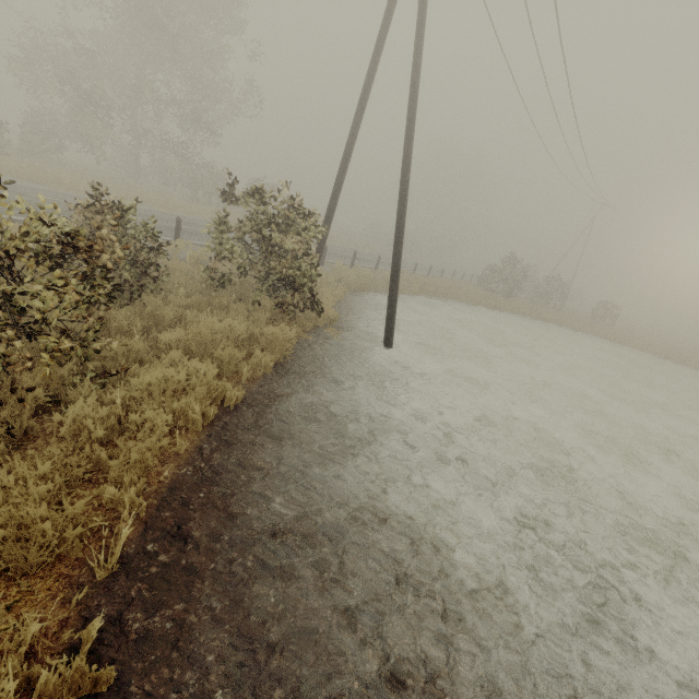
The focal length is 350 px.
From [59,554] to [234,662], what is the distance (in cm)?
158

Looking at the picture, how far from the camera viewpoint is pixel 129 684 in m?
2.18

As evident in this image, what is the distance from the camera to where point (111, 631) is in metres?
2.38

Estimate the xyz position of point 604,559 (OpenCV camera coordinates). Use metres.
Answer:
(3.41, 2.81, 4.67)

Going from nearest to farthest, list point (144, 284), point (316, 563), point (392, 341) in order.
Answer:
point (316, 563)
point (144, 284)
point (392, 341)

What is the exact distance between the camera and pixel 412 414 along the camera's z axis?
673 centimetres

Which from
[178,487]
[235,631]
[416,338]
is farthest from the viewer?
[416,338]

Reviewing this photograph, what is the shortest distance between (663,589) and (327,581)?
456 cm

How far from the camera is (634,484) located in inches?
275

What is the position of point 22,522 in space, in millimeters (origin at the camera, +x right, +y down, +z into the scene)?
(-2285, 1209, 2441)

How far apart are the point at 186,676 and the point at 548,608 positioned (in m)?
3.51

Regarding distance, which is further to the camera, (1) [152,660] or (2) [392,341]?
(2) [392,341]

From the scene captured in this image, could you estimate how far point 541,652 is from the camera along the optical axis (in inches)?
127

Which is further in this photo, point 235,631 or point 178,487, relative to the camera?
point 178,487

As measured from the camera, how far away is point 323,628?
2.82 m

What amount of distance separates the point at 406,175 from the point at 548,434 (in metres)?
7.16

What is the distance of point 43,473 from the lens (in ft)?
9.31

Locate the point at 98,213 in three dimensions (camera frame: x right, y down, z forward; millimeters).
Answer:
(-3891, -2111, 5426)

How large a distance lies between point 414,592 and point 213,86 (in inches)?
1225

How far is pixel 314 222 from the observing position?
841 cm

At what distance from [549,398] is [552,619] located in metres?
7.97

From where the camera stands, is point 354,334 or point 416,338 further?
point 416,338

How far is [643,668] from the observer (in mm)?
3396
